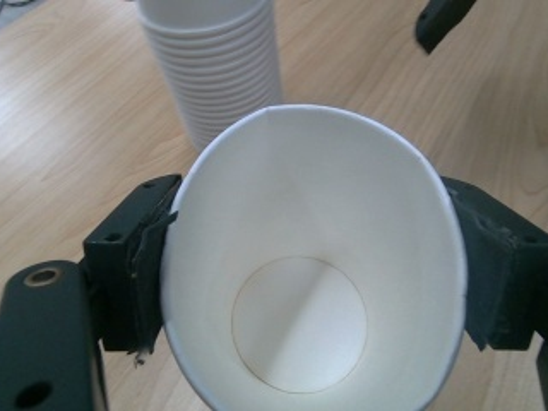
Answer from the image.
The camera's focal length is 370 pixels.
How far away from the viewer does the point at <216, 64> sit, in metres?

0.193 m

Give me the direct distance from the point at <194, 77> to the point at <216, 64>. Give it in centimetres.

1.6 cm

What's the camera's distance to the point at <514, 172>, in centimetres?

23.1 cm

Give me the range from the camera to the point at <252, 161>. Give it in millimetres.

102 mm

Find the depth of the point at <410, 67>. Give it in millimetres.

293 mm

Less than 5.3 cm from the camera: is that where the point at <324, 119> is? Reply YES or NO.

NO

